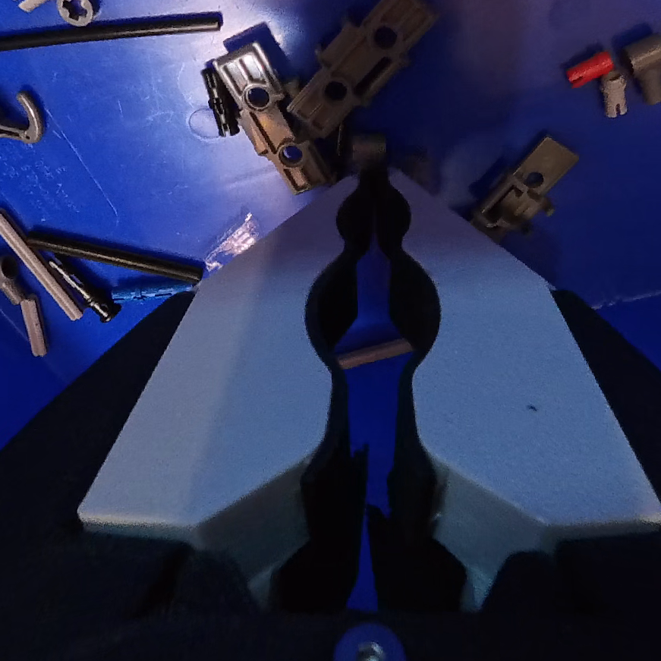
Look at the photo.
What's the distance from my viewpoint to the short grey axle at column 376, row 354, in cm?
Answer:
About 19.5 cm
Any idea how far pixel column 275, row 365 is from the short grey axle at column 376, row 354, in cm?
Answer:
About 11.2 cm
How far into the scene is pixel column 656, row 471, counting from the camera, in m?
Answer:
About 0.069 m
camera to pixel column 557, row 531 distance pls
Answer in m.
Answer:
About 0.065 m
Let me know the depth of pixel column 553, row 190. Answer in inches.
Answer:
About 6.1 in
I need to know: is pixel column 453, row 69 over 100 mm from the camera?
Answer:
Yes
